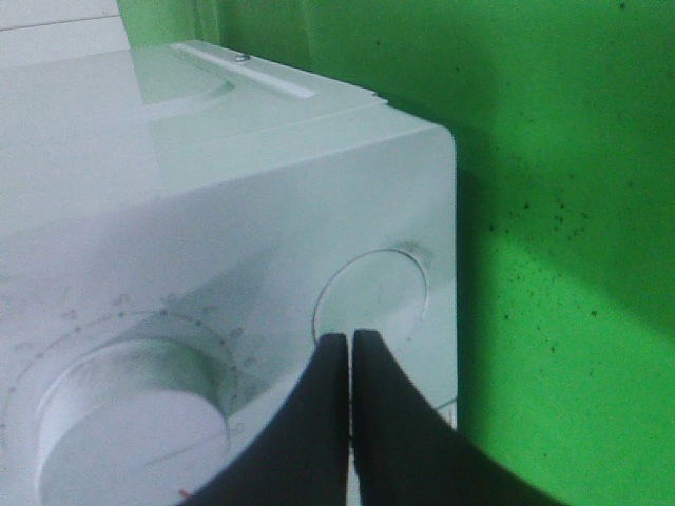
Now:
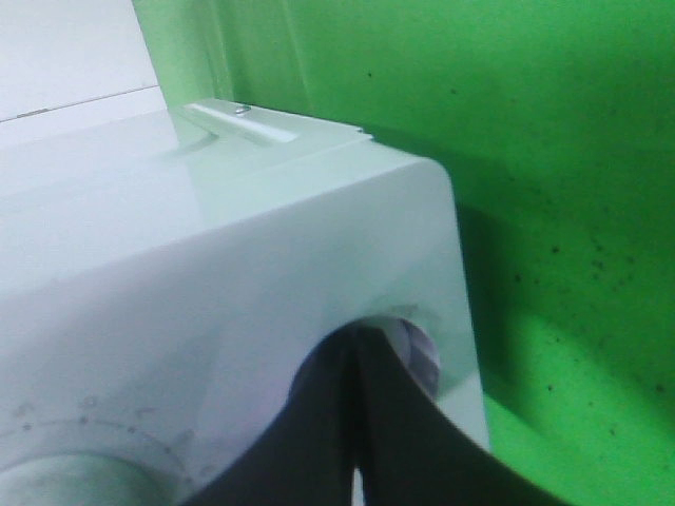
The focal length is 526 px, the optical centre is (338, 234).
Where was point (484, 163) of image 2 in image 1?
[476, 133]
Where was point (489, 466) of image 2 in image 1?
on the gripper
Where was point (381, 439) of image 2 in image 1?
on the gripper
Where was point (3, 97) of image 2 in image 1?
out of view
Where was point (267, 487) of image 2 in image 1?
on the gripper
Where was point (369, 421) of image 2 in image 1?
on the gripper
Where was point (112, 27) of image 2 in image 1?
out of view
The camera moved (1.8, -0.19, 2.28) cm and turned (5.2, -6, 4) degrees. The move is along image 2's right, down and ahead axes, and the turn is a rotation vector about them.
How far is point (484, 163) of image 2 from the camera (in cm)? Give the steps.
In image 1: (476, 133)
Lens distortion: small
With the camera's turn undone = (476, 133) rotated by (-5.2, 6, -4) degrees = (528, 168)
Disparity in x = 528 - 484 = 44 px
Pixels from centre = 528 - 338 = 190 px
Depth = (focal length * move right - pixels from centre * move ahead) / disparity = (526 * 1.8 - 190 * 2.28) / 44 = (946.8 - 433.2) / 44 = 513.6 / 44 = 11.7 cm
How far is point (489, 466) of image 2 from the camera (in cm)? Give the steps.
In image 1: it moves with the camera, so can't triangulate
Depth: about 7.0 cm
